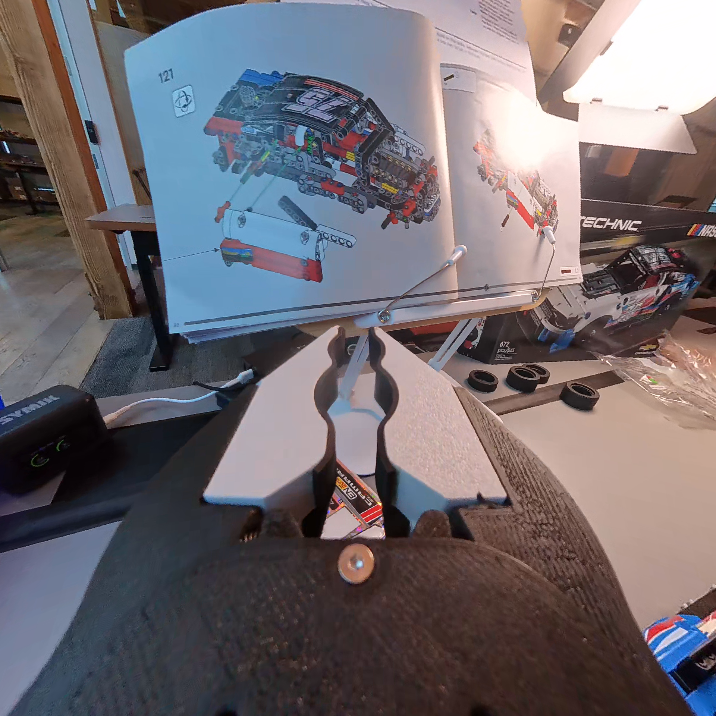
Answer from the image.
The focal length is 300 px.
The point at (381, 144) lies at roughly 20.3cm from the camera.
The distance from the point at (616, 571) to the point at (38, 251) is 497.7cm.
Of the point at (715, 298) and the instruction booklet at (302, 217), the lower depth value goes to the instruction booklet at (302, 217).
